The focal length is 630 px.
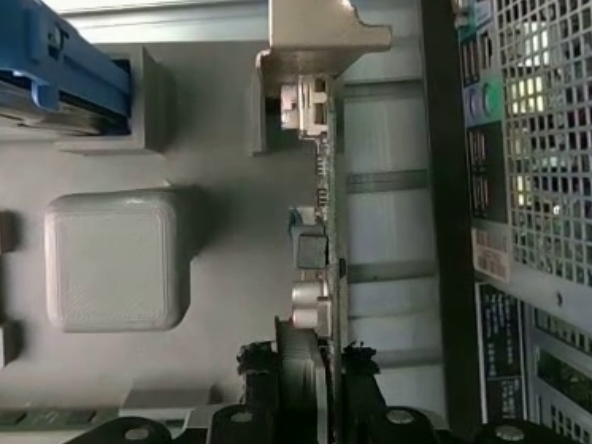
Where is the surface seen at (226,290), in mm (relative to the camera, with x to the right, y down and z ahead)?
(-30, 30, 271)

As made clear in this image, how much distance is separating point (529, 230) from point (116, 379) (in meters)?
0.179

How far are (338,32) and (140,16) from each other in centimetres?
17.0

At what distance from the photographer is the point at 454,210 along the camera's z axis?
26.3 centimetres

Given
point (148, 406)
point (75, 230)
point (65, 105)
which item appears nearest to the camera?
point (75, 230)

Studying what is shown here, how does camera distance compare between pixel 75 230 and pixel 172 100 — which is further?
pixel 172 100

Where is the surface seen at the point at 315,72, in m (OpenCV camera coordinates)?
(0.004, -0.035, 0.146)

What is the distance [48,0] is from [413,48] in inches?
6.34

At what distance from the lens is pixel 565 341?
22.2 centimetres

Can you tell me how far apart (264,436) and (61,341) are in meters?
0.191

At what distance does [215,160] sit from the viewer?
26.6 cm

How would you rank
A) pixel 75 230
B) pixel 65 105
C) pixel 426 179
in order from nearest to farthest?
pixel 75 230 < pixel 65 105 < pixel 426 179

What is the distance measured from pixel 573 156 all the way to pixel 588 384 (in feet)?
0.259

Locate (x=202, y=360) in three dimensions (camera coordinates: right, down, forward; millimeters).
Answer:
(-41, 60, 273)

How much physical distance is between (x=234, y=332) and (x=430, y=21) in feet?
0.508

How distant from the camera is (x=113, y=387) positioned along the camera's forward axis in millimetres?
271

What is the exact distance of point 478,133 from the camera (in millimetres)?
247

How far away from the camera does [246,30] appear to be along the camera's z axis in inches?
10.57

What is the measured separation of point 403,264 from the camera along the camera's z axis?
0.918ft

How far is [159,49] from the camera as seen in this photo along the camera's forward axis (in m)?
0.262

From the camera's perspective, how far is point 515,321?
0.266 m

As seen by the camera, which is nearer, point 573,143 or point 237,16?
point 573,143
